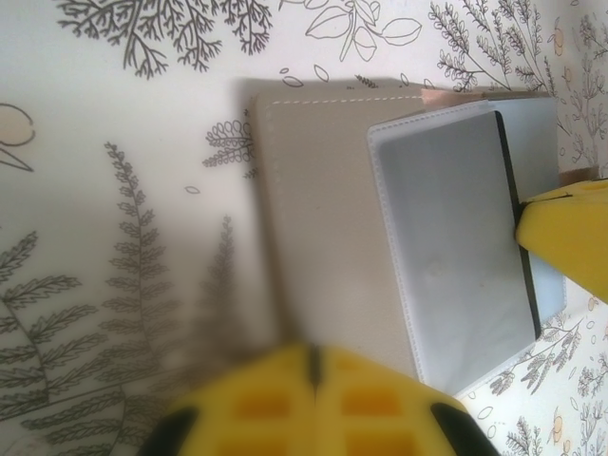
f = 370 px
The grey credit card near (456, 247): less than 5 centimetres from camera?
No
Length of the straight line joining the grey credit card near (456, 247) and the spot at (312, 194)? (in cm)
5.7
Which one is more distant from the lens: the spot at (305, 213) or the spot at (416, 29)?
spot at (416, 29)
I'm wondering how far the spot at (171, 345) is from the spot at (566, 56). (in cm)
23.2
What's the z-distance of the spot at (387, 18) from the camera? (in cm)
11.6
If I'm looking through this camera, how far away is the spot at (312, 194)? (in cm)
9.5
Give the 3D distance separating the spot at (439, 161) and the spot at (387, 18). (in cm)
4.8
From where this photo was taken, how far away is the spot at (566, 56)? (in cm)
19.3
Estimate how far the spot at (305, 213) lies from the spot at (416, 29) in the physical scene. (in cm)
7.9
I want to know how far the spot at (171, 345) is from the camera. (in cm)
8.0
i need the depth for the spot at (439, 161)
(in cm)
11.8
